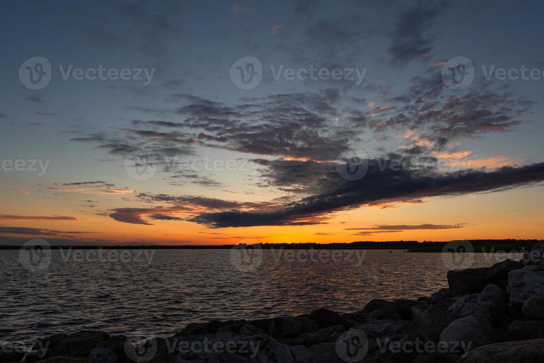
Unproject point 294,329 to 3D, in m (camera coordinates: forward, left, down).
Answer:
(16.60, -1.07, 6.96)

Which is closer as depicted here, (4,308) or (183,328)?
(183,328)

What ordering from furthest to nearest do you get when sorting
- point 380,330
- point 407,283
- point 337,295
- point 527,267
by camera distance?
point 407,283 > point 337,295 > point 527,267 > point 380,330

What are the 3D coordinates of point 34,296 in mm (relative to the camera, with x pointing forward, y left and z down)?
(31243, 20909, 10192)

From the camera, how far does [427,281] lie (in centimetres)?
4360

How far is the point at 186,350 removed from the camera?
12870 millimetres

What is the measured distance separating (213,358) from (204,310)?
14712 mm

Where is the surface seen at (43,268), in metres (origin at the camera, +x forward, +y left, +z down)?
(69.02, 44.54, 17.04)

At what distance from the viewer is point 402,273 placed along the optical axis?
55.0 m

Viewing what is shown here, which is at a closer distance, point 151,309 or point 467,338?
point 467,338

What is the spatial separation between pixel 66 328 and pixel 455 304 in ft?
66.6

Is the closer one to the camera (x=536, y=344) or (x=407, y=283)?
(x=536, y=344)

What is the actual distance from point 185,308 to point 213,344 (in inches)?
542

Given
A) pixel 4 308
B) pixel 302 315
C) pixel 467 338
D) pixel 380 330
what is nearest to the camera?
pixel 467 338

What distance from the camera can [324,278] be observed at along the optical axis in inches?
1868

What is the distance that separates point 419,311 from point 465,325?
259 inches

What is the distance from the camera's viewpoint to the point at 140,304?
27.8 metres

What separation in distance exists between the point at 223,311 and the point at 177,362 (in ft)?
45.3

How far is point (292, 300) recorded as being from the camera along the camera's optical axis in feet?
96.3

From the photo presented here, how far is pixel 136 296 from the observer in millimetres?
31794

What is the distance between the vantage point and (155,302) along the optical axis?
93.5 feet

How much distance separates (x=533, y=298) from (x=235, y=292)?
1012 inches

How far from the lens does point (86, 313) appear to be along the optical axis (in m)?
24.4
